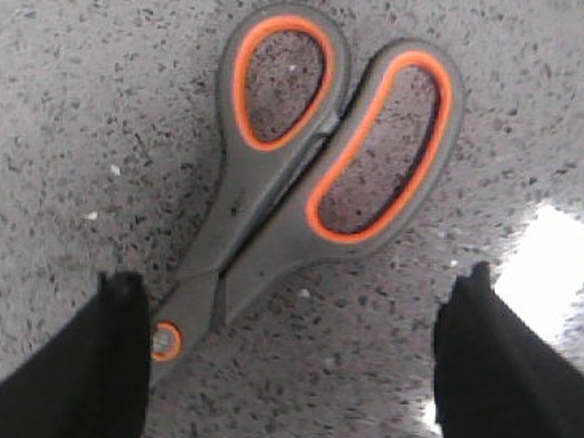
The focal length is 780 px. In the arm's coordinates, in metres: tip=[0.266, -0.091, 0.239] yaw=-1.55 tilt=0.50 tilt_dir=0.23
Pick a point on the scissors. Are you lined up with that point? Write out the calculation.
Scissors: at (262, 230)
Spot straight below the gripper: (330, 271)
Offset right in the image ≈ -0.020 m
Offset up in the image ≈ 0.011 m
Image right, in the arm's axes = (cos(yaw), sin(yaw)) = (cos(-1.55), sin(-1.55)) = (0.021, -1.000)
Image up, in the arm's axes = (-sin(yaw), cos(yaw)) = (1.000, 0.021)
Move = offset right * image right + offset up * image up = -0.020 * (0.021, -1.000) + 0.011 * (1.000, 0.021) = (0.011, 0.020) m
Goal = tip + move = (0.266, -0.091) + (0.011, 0.020) = (0.277, -0.071) m
Distance to move = sqrt(0.011^2 + 0.020^2) = 0.023 m
Lined up (within 0.02 m)? 0.023 >= 0.02, so no
